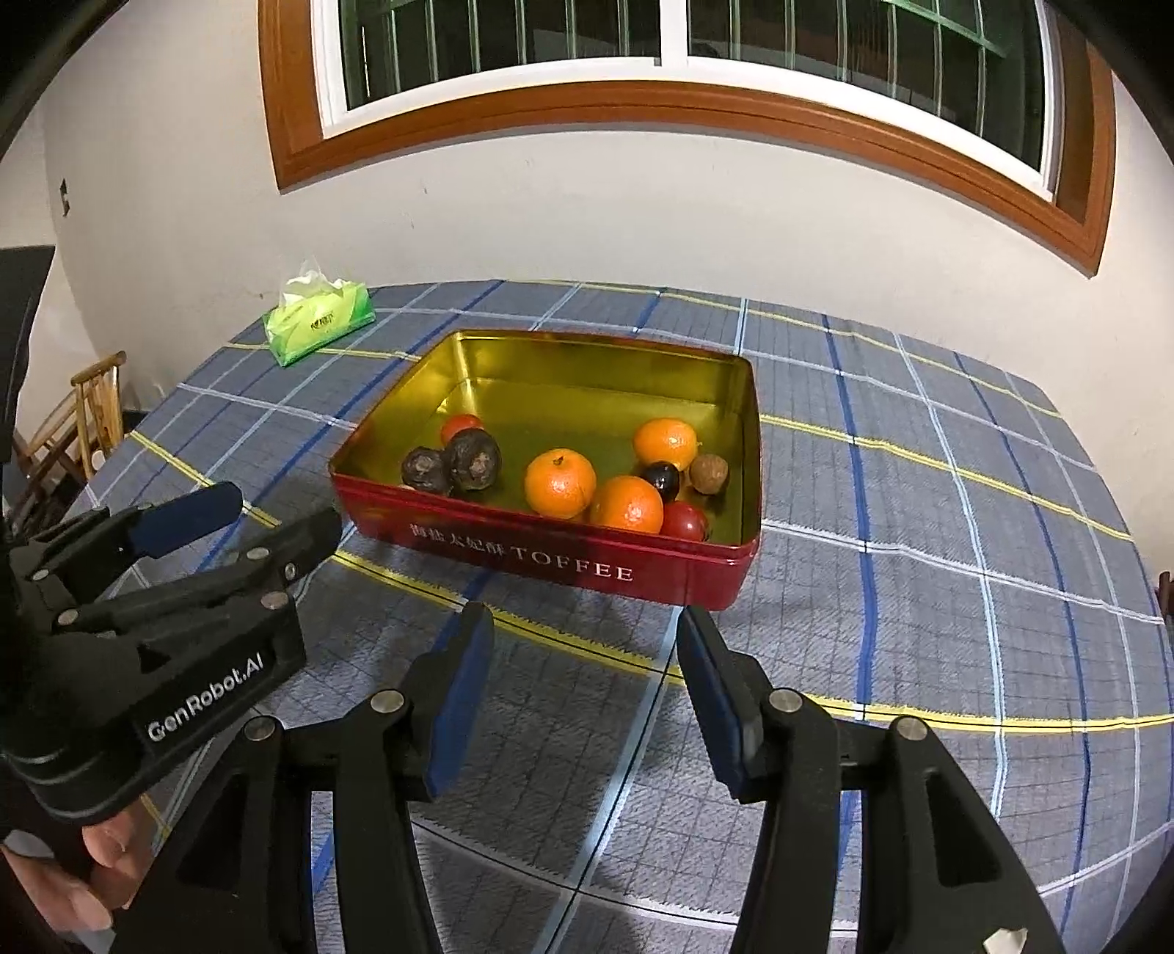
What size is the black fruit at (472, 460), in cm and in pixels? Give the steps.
Actual size ≈ 3.7 cm
Edges: (462, 431), (483, 489)
Size in pixels = √((483 − 462)² + (489 − 431)²) = 62 px
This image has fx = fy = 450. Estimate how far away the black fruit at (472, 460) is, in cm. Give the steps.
Depth = focal length × actual size ÷ size in pixels = 450 × 3.7 ÷ 62 = 26.9 cm
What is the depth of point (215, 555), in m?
0.246
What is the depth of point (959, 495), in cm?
26.4
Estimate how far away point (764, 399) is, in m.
0.344
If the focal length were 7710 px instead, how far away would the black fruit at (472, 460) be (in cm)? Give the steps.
Depth = focal length × actual size ÷ size in pixels = 7710 × 3.7 ÷ 62 = 460.1 cm
